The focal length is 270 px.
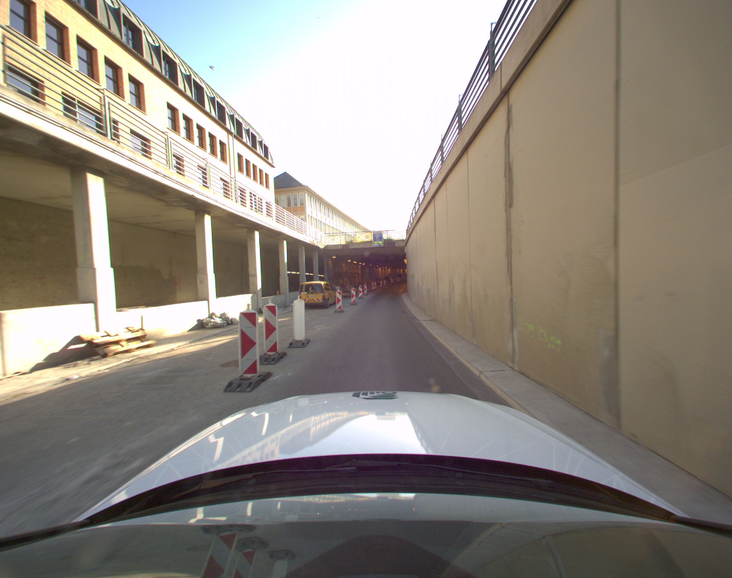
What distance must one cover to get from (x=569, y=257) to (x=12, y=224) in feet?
48.0

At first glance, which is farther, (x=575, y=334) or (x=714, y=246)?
(x=575, y=334)

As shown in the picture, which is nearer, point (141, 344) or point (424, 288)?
point (141, 344)

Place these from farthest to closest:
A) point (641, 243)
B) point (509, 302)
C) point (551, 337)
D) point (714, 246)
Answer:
point (509, 302) → point (551, 337) → point (641, 243) → point (714, 246)

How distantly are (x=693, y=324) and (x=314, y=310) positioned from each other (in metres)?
15.7

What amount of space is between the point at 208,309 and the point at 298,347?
5.79 meters

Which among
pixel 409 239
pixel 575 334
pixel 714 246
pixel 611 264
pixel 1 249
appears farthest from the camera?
pixel 409 239

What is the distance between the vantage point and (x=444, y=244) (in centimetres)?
903

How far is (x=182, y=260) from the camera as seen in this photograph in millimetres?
15725

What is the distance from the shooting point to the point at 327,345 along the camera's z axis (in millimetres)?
7090

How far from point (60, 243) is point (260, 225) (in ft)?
24.1

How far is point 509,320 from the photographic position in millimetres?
4681

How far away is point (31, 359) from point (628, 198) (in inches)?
369

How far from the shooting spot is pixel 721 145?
5.73ft

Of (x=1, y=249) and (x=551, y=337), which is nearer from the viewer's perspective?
(x=551, y=337)

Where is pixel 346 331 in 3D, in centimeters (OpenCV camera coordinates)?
(-85, 148, 931)

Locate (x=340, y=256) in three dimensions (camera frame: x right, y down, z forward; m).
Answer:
(-3.70, -3.70, 33.45)

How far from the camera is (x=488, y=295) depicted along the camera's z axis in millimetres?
5544

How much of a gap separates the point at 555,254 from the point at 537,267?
40cm

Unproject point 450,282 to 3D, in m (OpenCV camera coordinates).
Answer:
(2.44, -0.14, 8.47)

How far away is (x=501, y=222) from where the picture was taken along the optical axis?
4.82m

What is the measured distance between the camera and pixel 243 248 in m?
22.4

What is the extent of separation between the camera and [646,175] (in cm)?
223
